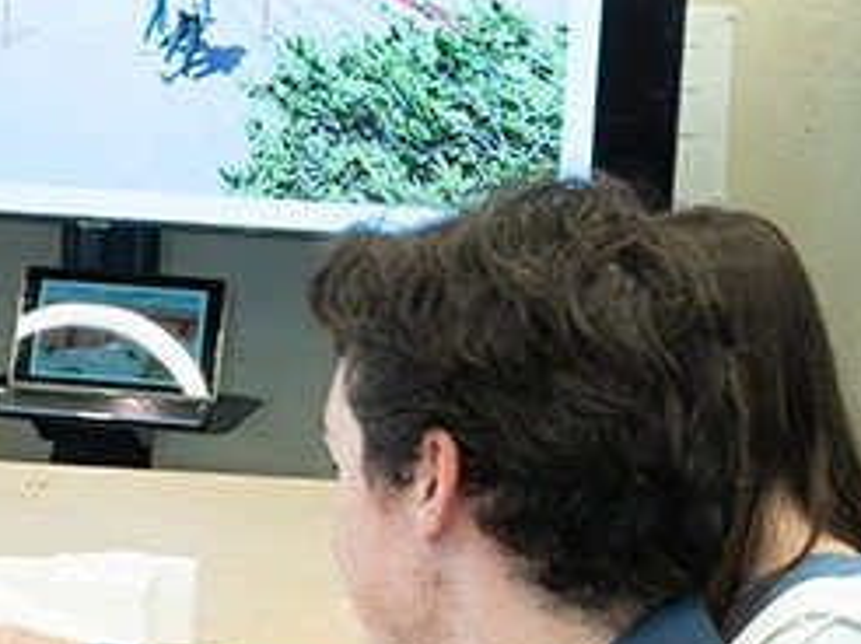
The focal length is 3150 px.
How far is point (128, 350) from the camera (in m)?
4.992
